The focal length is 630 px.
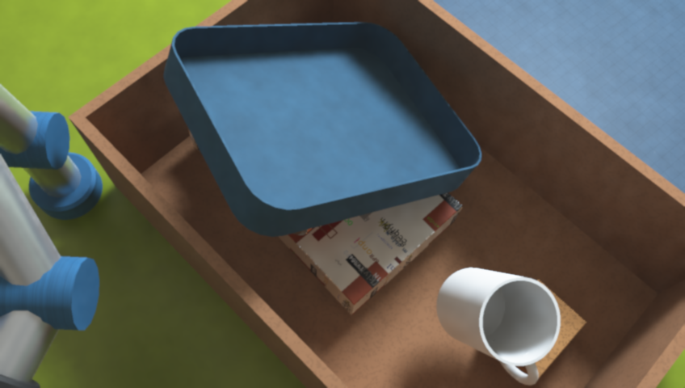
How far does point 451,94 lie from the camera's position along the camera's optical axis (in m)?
0.829

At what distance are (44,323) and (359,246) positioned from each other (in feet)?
1.145

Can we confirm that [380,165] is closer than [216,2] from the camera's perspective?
Yes

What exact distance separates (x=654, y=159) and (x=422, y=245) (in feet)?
3.718

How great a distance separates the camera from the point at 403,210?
0.762 meters

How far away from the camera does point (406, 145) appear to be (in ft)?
2.454

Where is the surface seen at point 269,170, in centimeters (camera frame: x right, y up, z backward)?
(-7.3, 2.3, -63.5)

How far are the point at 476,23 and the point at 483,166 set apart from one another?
106.0 centimetres

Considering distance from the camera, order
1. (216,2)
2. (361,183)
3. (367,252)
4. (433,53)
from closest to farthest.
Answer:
(361,183) → (367,252) → (433,53) → (216,2)

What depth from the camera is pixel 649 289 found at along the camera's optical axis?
2.591 feet

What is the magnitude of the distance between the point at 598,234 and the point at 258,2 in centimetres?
50.9

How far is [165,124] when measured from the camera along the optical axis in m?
0.789

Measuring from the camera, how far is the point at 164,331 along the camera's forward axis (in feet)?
2.452

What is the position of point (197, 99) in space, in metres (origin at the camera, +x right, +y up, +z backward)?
(-0.138, 0.090, -0.603)

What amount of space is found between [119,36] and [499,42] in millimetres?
1159

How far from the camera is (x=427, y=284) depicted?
0.781m

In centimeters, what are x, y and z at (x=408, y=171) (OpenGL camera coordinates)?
(7.5, 2.5, -72.1)

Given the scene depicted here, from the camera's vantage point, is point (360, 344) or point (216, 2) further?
point (216, 2)

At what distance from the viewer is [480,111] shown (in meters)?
0.808

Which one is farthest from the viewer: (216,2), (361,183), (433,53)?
(216,2)

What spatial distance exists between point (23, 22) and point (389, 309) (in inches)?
26.33

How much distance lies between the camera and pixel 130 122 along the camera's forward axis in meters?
0.732
